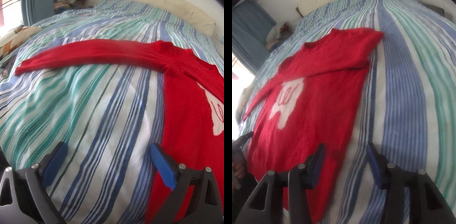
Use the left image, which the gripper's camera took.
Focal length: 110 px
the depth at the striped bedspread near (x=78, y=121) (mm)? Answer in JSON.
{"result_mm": 115}
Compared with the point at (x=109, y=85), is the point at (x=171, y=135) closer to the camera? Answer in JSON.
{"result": true}
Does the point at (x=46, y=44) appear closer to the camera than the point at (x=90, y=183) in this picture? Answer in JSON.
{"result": false}
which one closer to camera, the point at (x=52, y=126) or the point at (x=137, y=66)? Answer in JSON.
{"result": "point at (x=52, y=126)"}
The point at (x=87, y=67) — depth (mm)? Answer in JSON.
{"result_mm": 167}
